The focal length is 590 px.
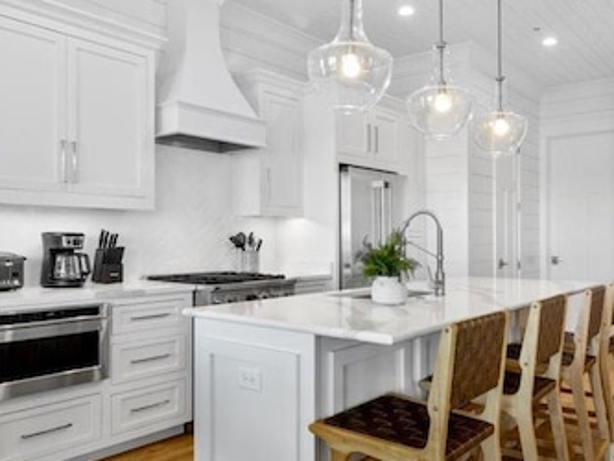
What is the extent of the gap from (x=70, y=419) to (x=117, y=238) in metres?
1.18

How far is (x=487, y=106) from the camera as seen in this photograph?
5.93m

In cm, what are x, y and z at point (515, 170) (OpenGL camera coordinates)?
(228, 65, -641)

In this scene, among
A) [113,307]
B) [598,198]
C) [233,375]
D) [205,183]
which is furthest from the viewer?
[598,198]

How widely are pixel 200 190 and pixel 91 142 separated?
3.44ft

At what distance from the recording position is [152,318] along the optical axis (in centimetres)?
345

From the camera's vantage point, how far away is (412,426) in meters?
1.87

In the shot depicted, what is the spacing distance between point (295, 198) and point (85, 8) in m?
1.96

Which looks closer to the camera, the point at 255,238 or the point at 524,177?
the point at 255,238

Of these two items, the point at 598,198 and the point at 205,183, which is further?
the point at 598,198

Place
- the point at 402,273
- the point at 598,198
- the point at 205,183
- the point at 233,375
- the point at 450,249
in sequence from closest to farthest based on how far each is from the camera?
the point at 233,375 → the point at 402,273 → the point at 205,183 → the point at 450,249 → the point at 598,198

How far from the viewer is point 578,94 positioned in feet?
22.2

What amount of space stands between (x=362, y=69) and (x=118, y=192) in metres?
1.71

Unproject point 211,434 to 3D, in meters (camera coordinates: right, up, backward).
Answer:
(-0.37, -0.79, -2.29)

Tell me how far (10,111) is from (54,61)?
382 mm

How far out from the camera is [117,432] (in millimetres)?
3281

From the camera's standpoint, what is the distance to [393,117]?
5397 mm

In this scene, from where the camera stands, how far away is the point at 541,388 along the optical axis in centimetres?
242

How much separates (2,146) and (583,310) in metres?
3.00

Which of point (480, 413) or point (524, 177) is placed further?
point (524, 177)

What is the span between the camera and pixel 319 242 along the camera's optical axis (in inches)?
189

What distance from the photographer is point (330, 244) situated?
4.74 m

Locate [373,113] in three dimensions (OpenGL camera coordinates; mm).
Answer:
(582, 1004, -5152)
